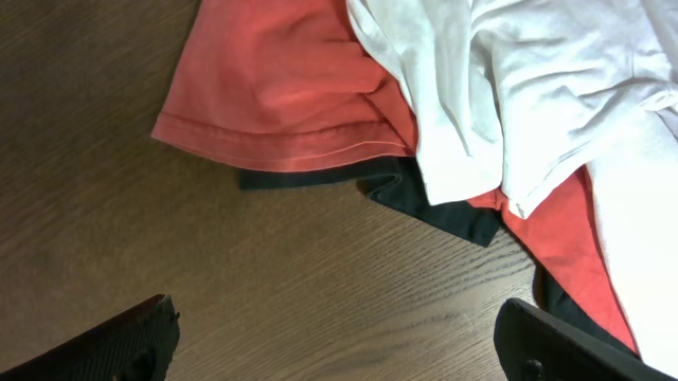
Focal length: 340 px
What is the true 3D distance from the point at (148,32) to the point at (198,280) in mm? Format: JSON
Answer:
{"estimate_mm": 152}
Range to the point at (458,145) in mm? Format: JSON
Answer:
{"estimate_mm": 182}
Does the point at (130,157) lie farther from the camera than the point at (608,84)? Format: JSON
Answer:
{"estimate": true}
For this image, determine the depth of the point at (179,85). Use mm. Format: JSON
Answer:
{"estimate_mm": 199}
What's the camera depth reading for the point at (333,227) in mm? Format: JSON
Answer:
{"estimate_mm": 207}
Distance of the point at (148,32) from camera < 470 millimeters? Format: JSON
Answer:
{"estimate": true}
Give me the depth of the point at (198,280). Use mm. Format: JSON
Answer:
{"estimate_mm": 210}
